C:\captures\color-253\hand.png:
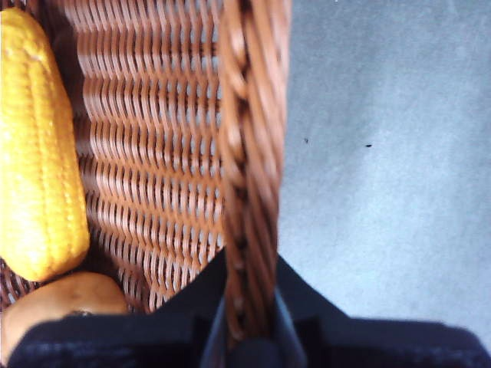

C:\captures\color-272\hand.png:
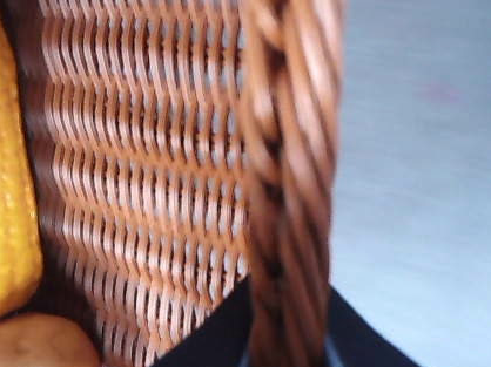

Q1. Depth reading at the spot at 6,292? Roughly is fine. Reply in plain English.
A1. About 0.19 metres.

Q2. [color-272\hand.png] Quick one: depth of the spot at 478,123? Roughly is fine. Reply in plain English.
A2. I'd estimate 0.28 metres.

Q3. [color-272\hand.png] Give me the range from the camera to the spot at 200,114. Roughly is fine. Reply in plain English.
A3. I'd estimate 0.17 metres.

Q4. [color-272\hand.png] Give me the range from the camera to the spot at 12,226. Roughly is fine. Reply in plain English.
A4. 0.19 metres or so.

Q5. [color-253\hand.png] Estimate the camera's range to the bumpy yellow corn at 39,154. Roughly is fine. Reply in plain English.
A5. Close to 0.18 metres.

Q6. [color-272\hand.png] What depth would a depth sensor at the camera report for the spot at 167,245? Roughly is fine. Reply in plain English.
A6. Estimated at 0.18 metres.

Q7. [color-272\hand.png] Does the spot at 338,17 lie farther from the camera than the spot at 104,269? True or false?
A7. false

